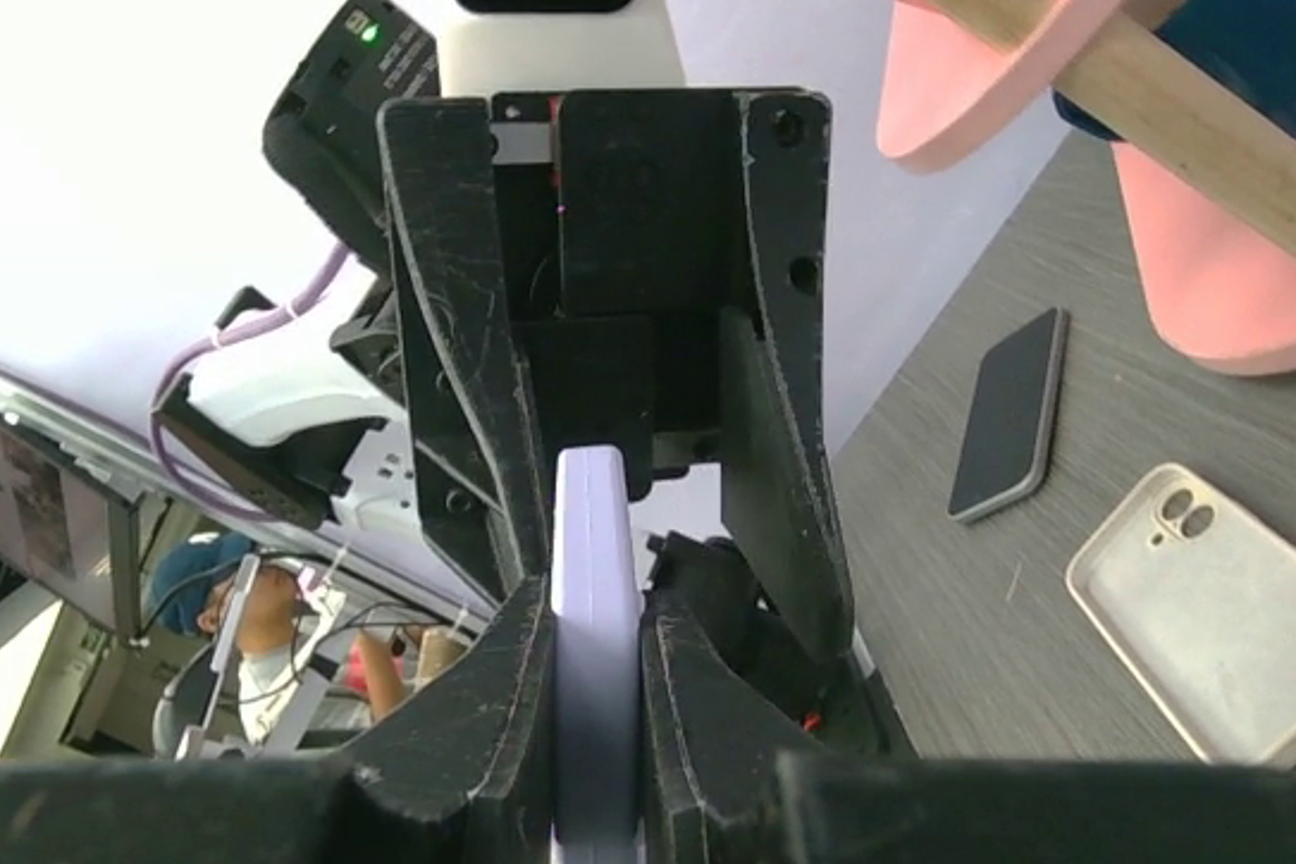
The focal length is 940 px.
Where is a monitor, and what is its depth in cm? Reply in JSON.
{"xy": [58, 526], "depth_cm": 81.1}
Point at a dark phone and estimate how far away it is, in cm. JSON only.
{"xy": [1003, 461], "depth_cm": 54.4}
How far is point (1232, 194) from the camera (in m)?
0.33
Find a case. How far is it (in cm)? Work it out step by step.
Position in the image: (1247, 640)
Endpoints: (1158, 700), (1293, 548)
Span in the image = √((1293 - 1158)² + (700 - 548)²) = 203 px
Physical span ≈ 7.6 cm
Distance = focal length · physical span / span in the image = 940 · 7.6 / 203 = 35.2 cm
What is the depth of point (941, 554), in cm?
57.2
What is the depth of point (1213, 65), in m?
0.36
